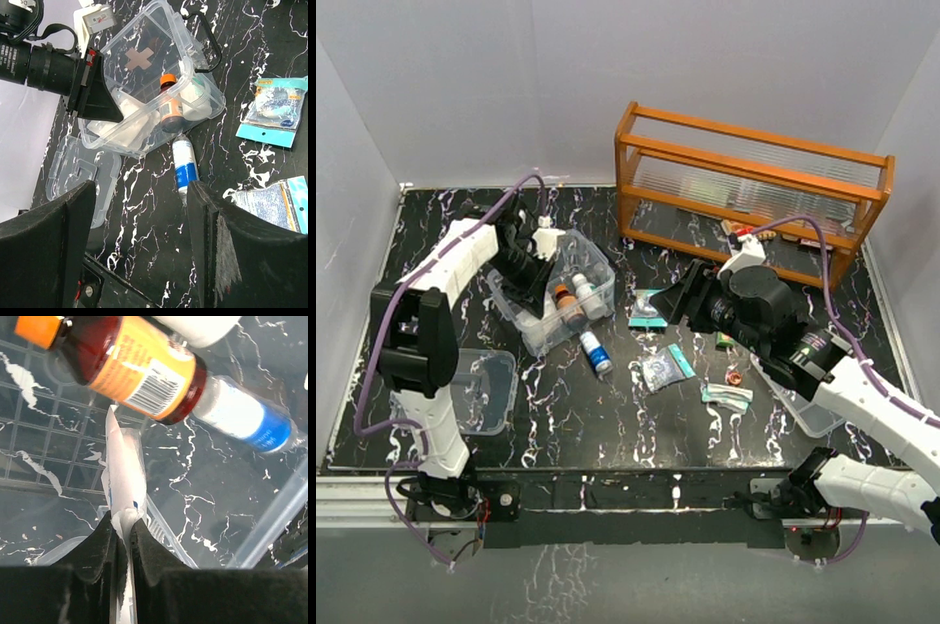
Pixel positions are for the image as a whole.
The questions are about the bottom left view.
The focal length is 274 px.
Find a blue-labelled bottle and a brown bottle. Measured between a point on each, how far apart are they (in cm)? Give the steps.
Blue-labelled bottle: pixel (244, 419), depth ~ 19.4 cm
Brown bottle: pixel (132, 359), depth ~ 13.2 cm
Offset in the image plane ~ 8.2 cm
Depth offset = 19.4 - 13.2 = 6.2 cm
Straight-line distance = sqrt(offset in the image plane**2 + depth offset**2) = sqrt(8.2**2 + 6.2**2) = 10.3 cm
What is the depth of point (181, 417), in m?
0.163
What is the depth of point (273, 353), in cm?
20.5
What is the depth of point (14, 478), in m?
0.198
